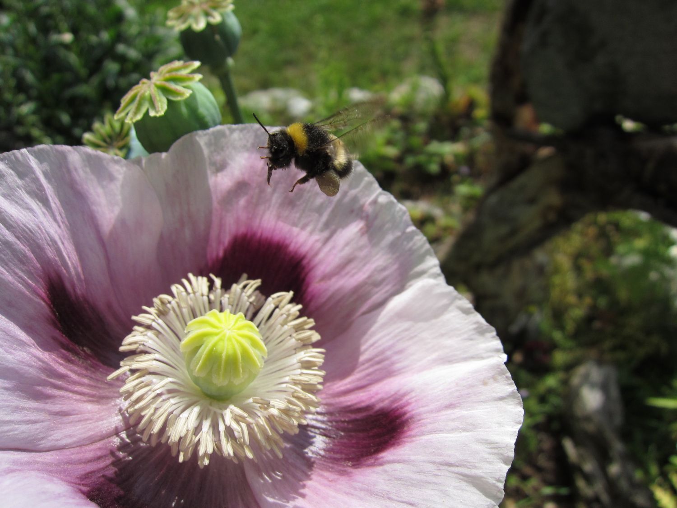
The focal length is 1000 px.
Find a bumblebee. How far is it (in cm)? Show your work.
Location: (317, 147)
Edge pixels: (269, 168), (374, 119)
Size in the image = sqrt((374 - 269)^2 + (168 - 119)^2) = 116 px
Real size ≈ 2.3 cm
Distance = focal length * real size / size in the image = 1000 * 2.3 / 116 = 19.8 cm
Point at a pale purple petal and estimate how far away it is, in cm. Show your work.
Location: (307, 233)
Edge pixels: (171, 151), (441, 277)
Size in the image = sqrt((441 - 171)^2 + (277 - 151)^2) = 298 px
Real size ≈ 6.2 cm
Distance = focal length * real size / size in the image = 1000 * 6.2 / 298 = 20.8 cm
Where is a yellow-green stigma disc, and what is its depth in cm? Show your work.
Location: (223, 353)
Edge pixels: (216, 310), (229, 397)
Size in the image = sqrt((229 - 216)^2 + (397 - 310)^2) = 88 px
Real size ≈ 1.7 cm
Distance = focal length * real size / size in the image = 1000 * 1.7 / 88 = 19.3 cm
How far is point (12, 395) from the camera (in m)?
0.176
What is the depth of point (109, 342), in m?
0.202
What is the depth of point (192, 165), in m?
0.197
